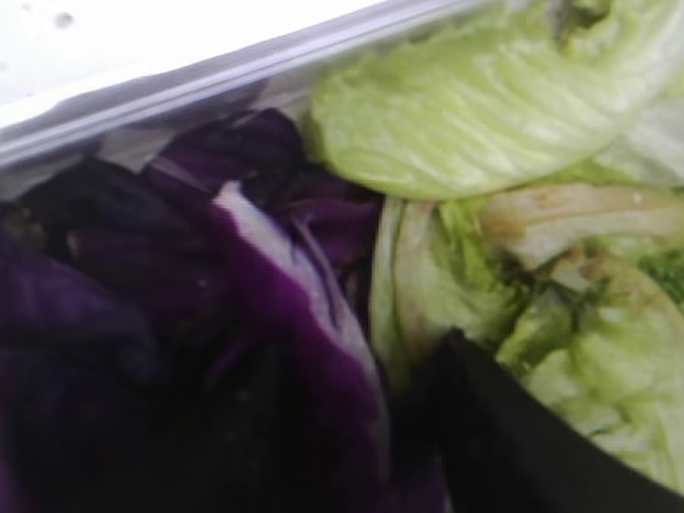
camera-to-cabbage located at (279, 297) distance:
11 cm
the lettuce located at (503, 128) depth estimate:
11 cm
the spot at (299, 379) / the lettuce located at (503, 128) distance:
6 cm
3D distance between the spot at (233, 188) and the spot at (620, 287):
7 cm
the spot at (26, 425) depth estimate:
10 cm
